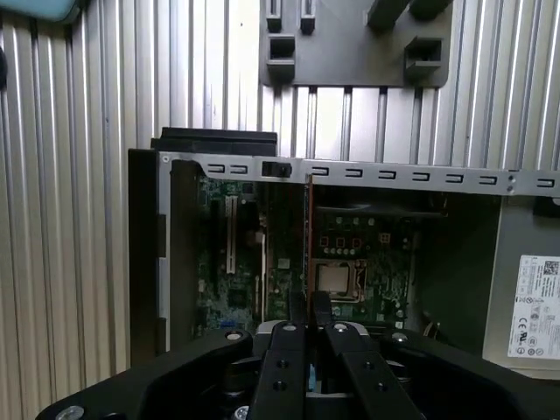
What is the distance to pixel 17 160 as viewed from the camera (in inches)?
15.97

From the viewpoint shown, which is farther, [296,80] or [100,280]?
[100,280]

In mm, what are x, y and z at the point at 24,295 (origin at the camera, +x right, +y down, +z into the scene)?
(-320, 102, 427)

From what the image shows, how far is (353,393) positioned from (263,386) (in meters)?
0.02

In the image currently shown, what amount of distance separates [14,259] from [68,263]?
0.07 meters

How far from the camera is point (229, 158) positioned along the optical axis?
22.8cm

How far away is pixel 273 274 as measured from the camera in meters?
0.40

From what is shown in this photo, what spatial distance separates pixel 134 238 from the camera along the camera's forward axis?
0.24 meters

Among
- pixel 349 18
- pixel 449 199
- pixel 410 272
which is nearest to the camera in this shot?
pixel 449 199

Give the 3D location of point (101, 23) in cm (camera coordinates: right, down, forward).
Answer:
(-20.1, -21.4, 38.4)

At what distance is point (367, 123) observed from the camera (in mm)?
388

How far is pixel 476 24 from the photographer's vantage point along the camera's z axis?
37.1cm

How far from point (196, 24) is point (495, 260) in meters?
0.37

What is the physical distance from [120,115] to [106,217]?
12.1cm

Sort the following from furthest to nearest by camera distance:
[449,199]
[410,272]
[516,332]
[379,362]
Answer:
[410,272], [449,199], [516,332], [379,362]

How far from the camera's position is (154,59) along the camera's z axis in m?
0.39

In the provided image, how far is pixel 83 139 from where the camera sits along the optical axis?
1.310 feet

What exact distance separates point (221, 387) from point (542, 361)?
26.6 centimetres

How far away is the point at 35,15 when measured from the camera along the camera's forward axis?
0.35 m

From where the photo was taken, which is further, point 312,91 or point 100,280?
point 100,280

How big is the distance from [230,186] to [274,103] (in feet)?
0.35

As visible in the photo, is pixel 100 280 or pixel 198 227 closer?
pixel 198 227

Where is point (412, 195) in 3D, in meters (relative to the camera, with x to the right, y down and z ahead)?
(0.095, -0.013, 0.248)
